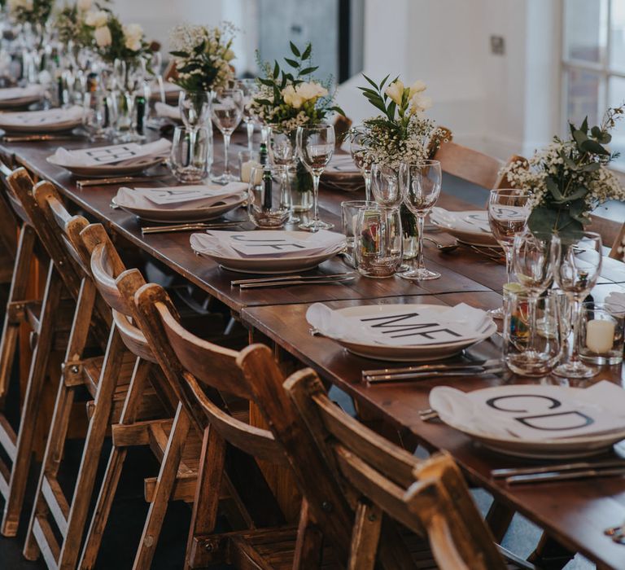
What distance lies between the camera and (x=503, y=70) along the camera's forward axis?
7441 millimetres

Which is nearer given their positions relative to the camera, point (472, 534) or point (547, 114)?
point (472, 534)

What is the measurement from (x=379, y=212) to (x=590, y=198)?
1.67 feet

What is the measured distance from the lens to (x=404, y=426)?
4.97ft

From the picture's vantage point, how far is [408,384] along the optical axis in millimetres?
1680

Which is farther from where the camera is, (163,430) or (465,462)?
(163,430)

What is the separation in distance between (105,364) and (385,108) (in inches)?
35.5

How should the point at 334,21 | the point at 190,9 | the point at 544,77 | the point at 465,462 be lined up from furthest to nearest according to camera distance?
1. the point at 190,9
2. the point at 334,21
3. the point at 544,77
4. the point at 465,462

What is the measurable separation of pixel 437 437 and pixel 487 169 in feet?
6.79

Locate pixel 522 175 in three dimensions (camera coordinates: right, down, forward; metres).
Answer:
(0.38, -0.20, 1.92)

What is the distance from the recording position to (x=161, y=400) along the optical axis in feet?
7.97

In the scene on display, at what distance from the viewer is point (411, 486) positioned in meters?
1.22

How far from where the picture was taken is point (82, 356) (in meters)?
3.07

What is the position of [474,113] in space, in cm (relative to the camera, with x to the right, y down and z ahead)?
(119, -126, 781)

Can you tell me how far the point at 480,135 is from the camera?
7.80 metres

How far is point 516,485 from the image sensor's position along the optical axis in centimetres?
134

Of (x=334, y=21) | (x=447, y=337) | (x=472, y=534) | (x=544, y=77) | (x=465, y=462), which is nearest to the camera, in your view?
(x=472, y=534)

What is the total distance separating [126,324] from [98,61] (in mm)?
2872

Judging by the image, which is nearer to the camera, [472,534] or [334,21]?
[472,534]

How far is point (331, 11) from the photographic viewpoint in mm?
9578

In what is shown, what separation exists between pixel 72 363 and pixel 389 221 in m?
1.04

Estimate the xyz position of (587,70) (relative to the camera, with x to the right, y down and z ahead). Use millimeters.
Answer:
(1748, -1361, 6746)

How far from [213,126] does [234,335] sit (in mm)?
1718
